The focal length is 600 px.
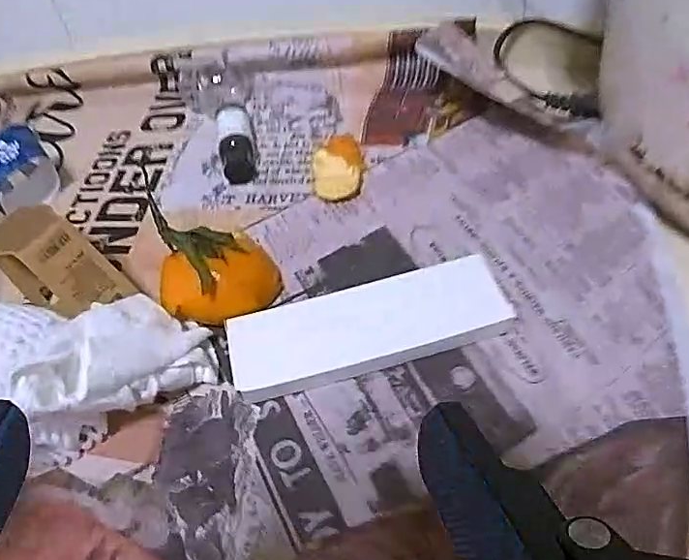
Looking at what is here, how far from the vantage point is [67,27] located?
491 mm

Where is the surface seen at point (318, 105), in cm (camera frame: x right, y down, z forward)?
(-1.9, -14.6, 48.5)

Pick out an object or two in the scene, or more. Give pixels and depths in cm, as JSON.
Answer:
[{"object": "white box", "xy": [367, 324], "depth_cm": 32.5}, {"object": "orange", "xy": [218, 277], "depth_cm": 32.4}, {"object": "crumpled tissue", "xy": [131, 353], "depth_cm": 28.0}]

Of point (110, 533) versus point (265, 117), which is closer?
point (110, 533)

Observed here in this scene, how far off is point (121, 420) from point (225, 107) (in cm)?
26.2

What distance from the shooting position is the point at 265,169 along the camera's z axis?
43.7cm

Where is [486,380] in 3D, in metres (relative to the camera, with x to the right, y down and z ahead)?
(0.078, 0.054, 0.314)

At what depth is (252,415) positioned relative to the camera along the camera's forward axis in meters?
0.309

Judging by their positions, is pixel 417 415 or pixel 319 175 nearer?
pixel 417 415

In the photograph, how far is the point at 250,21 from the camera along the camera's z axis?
0.494 metres

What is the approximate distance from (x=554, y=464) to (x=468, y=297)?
0.342ft

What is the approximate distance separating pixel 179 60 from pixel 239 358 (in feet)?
1.040

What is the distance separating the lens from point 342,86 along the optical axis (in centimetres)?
50.0

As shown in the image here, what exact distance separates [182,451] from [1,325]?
119 mm

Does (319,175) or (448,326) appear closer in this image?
(448,326)

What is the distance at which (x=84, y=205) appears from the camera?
1.397 feet

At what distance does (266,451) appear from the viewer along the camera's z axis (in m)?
0.295

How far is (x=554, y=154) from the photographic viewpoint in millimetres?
427
